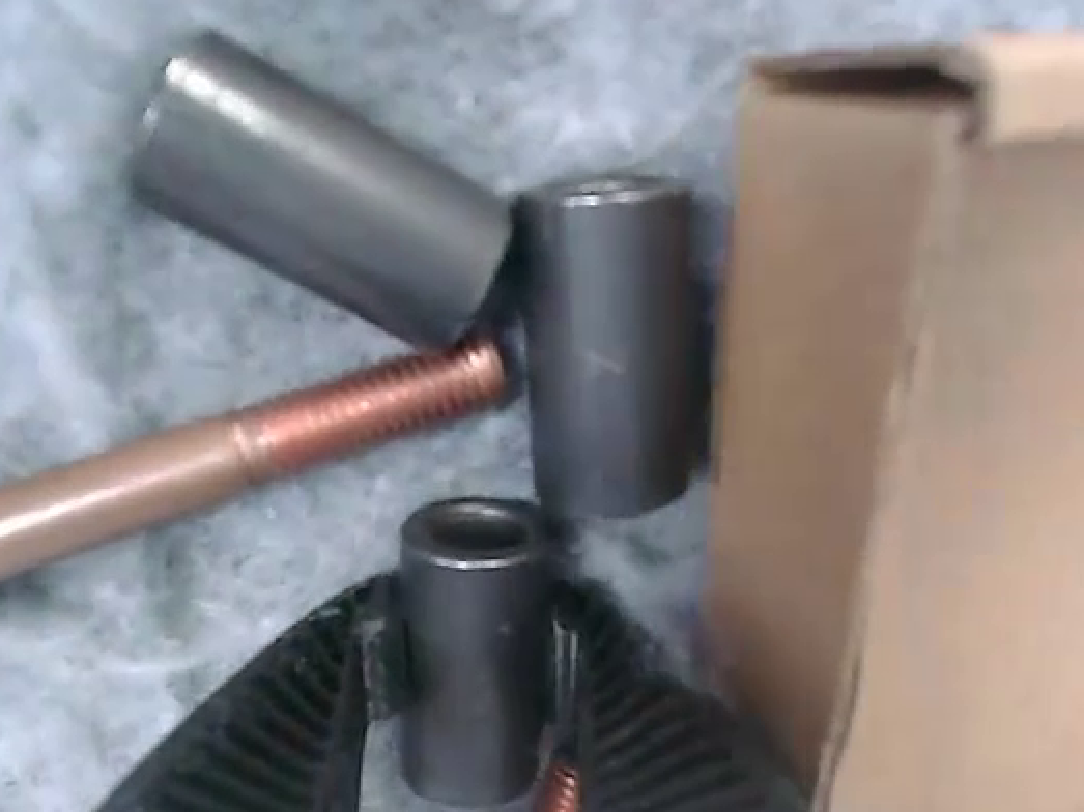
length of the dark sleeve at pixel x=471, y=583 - 3.9 cm.
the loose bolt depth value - 11.2 cm.
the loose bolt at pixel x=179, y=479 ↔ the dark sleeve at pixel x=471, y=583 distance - 3.8 cm.
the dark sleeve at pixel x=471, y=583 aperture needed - 1.7 cm.
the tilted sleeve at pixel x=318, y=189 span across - 1.9 cm.
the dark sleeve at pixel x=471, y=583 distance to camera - 10.5 cm.
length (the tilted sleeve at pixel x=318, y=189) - 3.9 cm.
